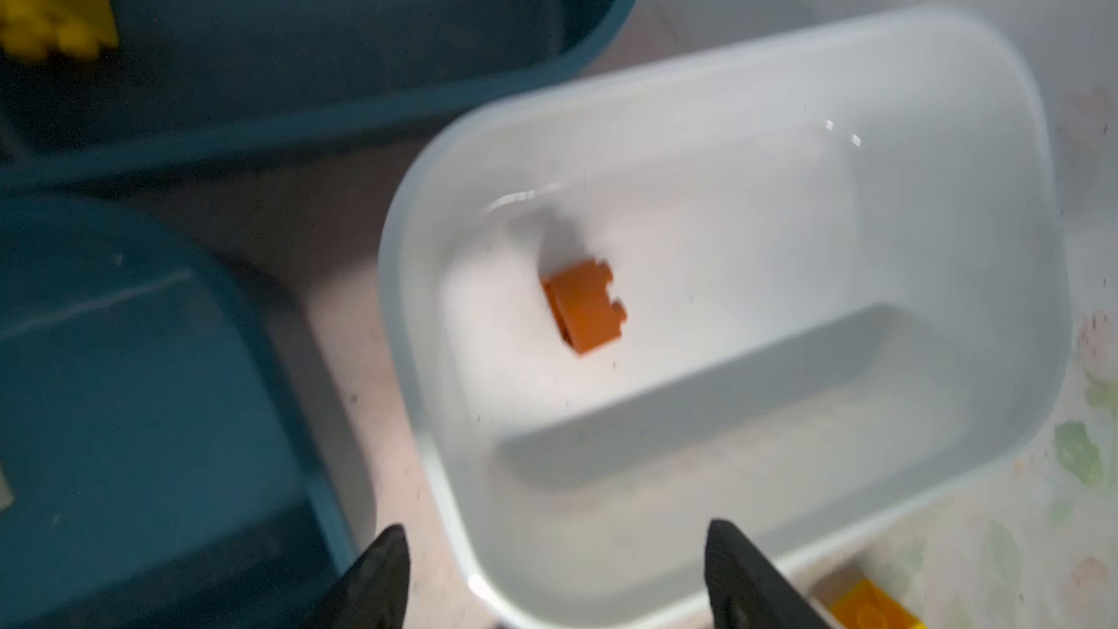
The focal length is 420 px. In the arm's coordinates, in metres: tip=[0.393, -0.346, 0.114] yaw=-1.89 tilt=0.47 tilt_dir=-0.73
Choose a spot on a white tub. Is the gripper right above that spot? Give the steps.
White tub: pixel (1044, 160)
Going straight down, the gripper lands at: (508, 408)
Error right in the image ≈ 0.194 m
Error up in the image ≈ 0.096 m
Image right, in the arm's axes = (cos(yaw), sin(yaw)) = (cos(-1.89), sin(-1.89)) = (-0.314, -0.949)
Image up, in the arm's axes = (-sin(yaw), cos(yaw)) = (0.949, -0.314)
Move = error right × image right + error up × image up = 0.194 × (-0.314, -0.949) + 0.096 × (0.949, -0.314) = (0.030, -0.214) m
Target = tip + move = (0.393, -0.346) + (0.030, -0.214) = (0.423, -0.560) m
Length of the move = √(0.030² + (-0.214)²) = 0.216 m
Lined up (within 0.02 m)? 0.216 ≥ 0.02, so no
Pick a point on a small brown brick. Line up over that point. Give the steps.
Small brown brick: pixel (585, 307)
Going straight down, the gripper lands at: (508, 408)
Error right in the image ≈ 0.026 m
Error up in the image ≈ 0.043 m
Image right, in the arm's axes = (cos(yaw), sin(yaw)) = (cos(-1.89), sin(-1.89)) = (-0.314, -0.949)
Image up, in the arm's axes = (-sin(yaw), cos(yaw)) = (0.949, -0.314)
Move = error right × image right + error up × image up = 0.026 × (-0.314, -0.949) + 0.043 × (0.949, -0.314) = (0.033, -0.038) m
Target = tip + move = (0.393, -0.346) + (0.033, -0.038) = (0.426, -0.384) m
Length of the move = √(0.033² + (-0.038)²) = 0.050 m
Already lined up (within 0.02 m)? 0.050 ≥ 0.02, so no
